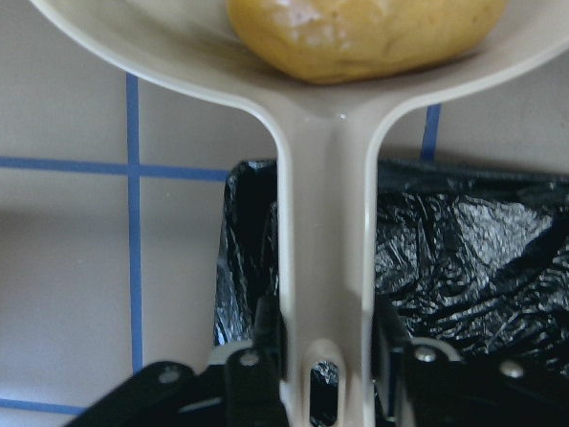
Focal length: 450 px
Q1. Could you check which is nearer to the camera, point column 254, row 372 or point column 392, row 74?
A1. Point column 254, row 372

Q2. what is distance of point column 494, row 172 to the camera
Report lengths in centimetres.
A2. About 33.1 centimetres

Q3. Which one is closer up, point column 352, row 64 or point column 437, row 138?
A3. Point column 352, row 64

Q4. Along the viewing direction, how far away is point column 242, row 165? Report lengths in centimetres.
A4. About 34.3 centimetres

